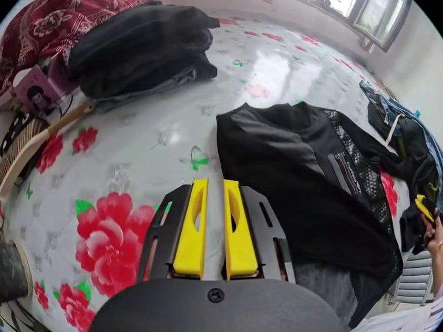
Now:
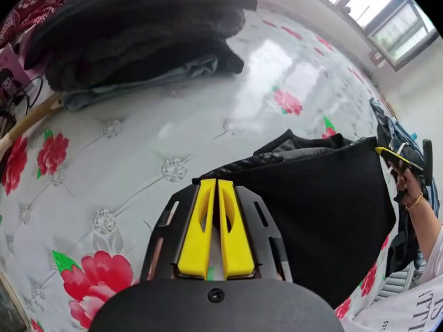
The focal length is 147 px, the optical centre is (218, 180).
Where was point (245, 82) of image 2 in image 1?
[220, 82]
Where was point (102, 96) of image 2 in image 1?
[121, 102]
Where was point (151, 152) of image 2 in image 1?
[152, 130]
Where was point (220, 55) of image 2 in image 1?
[197, 66]
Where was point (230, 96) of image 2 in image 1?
[208, 93]
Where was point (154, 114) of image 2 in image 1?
[155, 109]
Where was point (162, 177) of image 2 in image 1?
[159, 143]
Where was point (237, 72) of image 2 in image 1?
[212, 76]
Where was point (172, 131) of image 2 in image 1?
[166, 117]
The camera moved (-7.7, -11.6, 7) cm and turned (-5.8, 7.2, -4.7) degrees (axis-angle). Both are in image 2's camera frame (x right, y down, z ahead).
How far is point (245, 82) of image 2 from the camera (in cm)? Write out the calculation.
Same point in image 1: (220, 82)
Lens distortion: too large to triangulate
Depth ≈ 29.1 cm
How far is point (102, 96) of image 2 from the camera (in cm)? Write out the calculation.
Same point in image 1: (121, 102)
Lens distortion: too large to triangulate
Depth ≈ 19.0 cm
